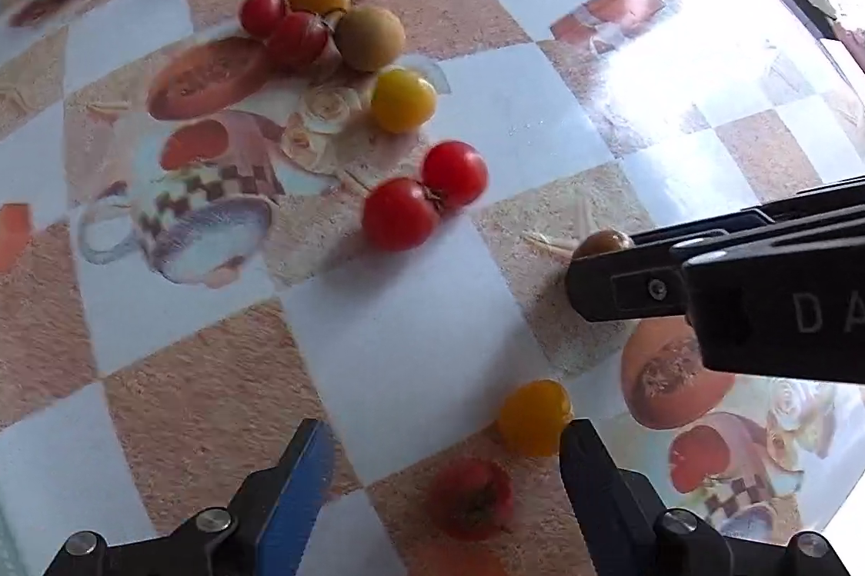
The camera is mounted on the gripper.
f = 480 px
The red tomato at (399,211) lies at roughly 13.0 cm from the camera.
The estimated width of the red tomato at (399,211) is 2.1 cm.
